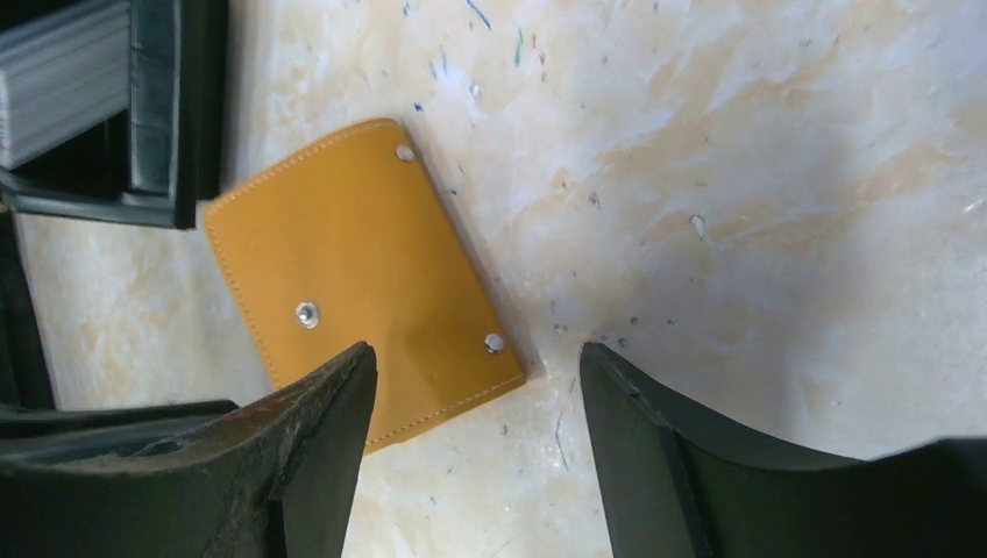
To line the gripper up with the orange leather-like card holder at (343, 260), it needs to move 5 cm to the left.
